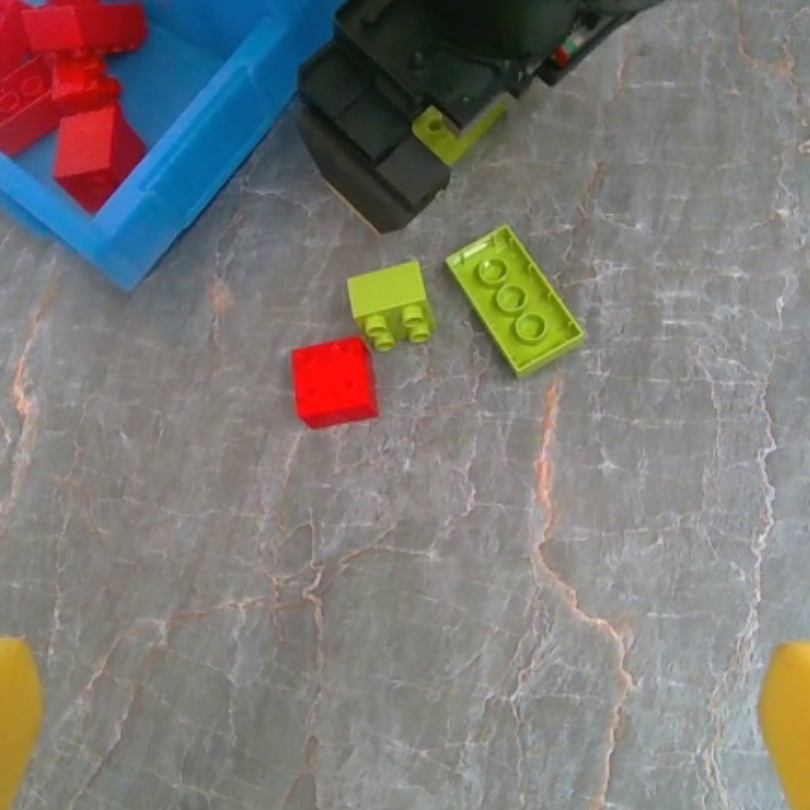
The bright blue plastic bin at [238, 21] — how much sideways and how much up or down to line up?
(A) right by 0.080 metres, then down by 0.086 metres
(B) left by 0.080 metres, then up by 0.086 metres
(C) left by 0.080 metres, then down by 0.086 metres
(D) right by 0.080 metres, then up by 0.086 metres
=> B
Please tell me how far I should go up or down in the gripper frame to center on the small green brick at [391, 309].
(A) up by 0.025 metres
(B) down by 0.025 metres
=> B
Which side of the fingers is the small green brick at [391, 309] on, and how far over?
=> Left by 0.004 metres
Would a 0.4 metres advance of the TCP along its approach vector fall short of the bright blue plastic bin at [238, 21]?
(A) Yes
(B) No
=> B
